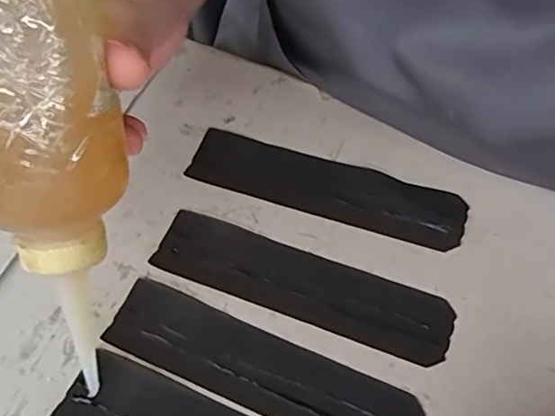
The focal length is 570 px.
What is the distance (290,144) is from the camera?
298mm

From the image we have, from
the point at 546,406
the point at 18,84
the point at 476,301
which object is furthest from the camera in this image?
the point at 476,301

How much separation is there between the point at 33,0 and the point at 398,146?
0.599 feet

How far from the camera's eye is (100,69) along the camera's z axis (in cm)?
18.6

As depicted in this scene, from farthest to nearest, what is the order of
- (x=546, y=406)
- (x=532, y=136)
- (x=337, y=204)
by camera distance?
(x=337, y=204), (x=546, y=406), (x=532, y=136)

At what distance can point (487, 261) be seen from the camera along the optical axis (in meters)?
0.26

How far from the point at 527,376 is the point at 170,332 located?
0.510 feet

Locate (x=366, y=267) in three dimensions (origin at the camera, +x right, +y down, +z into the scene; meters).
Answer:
(0.042, 0.027, 0.262)

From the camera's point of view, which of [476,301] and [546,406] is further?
[476,301]

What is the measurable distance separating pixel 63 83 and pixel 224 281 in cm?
12.2

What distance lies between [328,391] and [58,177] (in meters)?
0.14

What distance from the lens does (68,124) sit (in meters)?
0.18

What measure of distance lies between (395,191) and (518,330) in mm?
86

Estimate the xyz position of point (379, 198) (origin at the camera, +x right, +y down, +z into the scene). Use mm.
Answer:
(51, -5, 277)

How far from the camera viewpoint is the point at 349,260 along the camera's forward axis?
0.26 metres

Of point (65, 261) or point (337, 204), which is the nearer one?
point (65, 261)

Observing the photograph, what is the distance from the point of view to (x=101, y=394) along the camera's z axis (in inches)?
9.82

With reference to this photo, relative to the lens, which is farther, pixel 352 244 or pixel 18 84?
pixel 352 244

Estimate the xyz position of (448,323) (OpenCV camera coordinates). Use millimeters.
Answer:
(76, 51, 246)

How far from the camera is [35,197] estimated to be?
191mm

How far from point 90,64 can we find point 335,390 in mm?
158

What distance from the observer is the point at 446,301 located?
250 millimetres

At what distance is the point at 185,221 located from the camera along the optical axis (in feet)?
0.93
